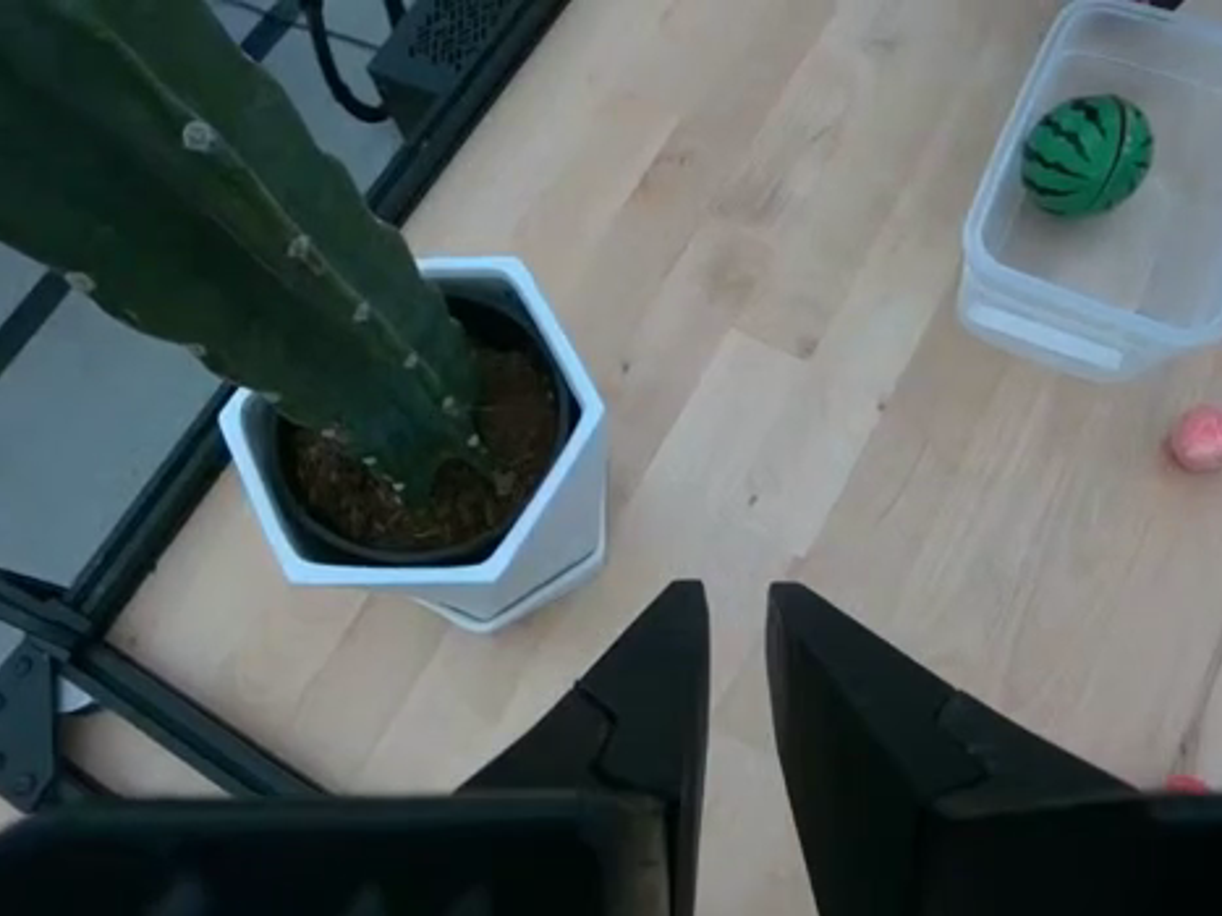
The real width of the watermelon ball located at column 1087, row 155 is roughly 6.4 centimetres.
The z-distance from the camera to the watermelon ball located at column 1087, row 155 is 43.5 centimetres.
